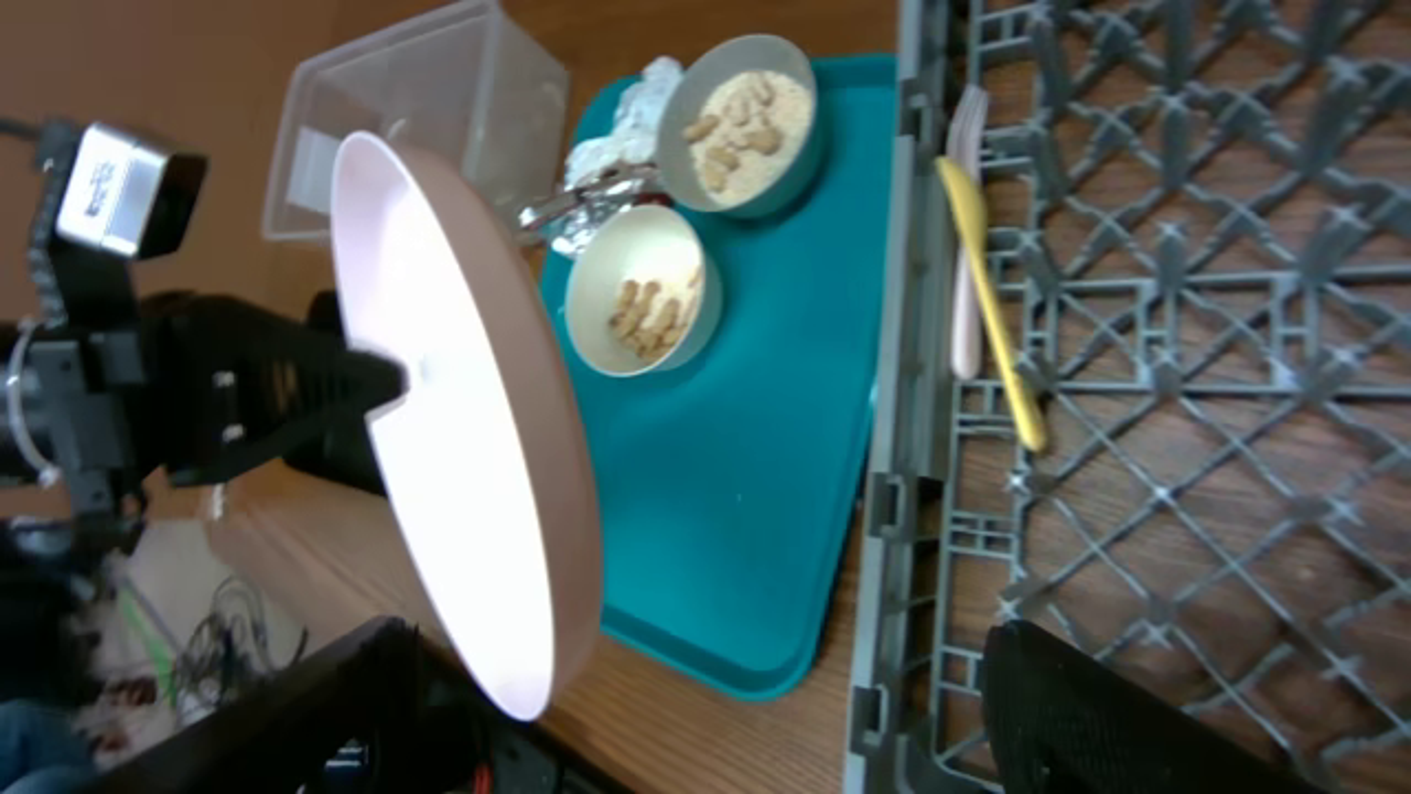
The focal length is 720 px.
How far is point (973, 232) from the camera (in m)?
0.362
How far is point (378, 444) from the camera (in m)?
0.302
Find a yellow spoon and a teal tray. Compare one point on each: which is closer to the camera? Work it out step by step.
Yellow spoon: pixel (966, 206), depth ≈ 35.9 cm
Teal tray: pixel (728, 440), depth ≈ 48.4 cm
Depths: 35.9 < 48.4
Closer to the camera: yellow spoon
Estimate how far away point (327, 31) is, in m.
0.898
